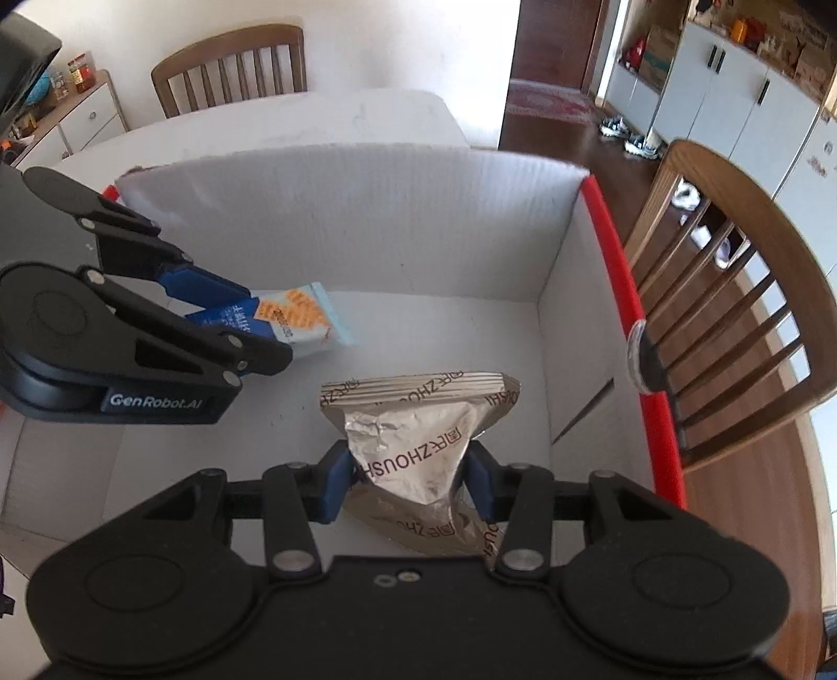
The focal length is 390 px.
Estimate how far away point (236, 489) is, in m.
0.084
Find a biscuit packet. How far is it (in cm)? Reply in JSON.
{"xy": [301, 317], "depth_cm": 19.6}
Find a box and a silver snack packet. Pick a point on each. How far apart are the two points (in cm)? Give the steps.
Box: pixel (451, 258), depth ≈ 22.6 cm
Silver snack packet: pixel (408, 428), depth ≈ 13.9 cm
Gap across the image ≈ 8.8 cm
Depth gap = 22.6 - 13.9 = 8.7 cm
Total distance = √(gap across the image² + depth gap²) = √(8.8² + 8.7²) = 12.4 cm
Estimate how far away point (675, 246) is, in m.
0.528
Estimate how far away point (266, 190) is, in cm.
18.7
